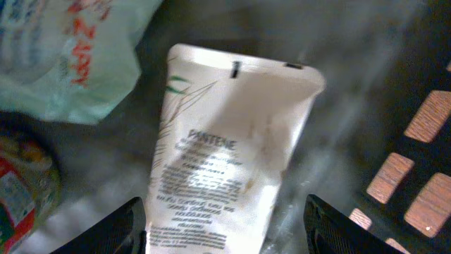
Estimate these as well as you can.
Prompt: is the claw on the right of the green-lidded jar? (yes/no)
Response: Yes.

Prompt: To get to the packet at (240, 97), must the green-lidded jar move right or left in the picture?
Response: right

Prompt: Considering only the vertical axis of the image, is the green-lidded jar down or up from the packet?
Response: down

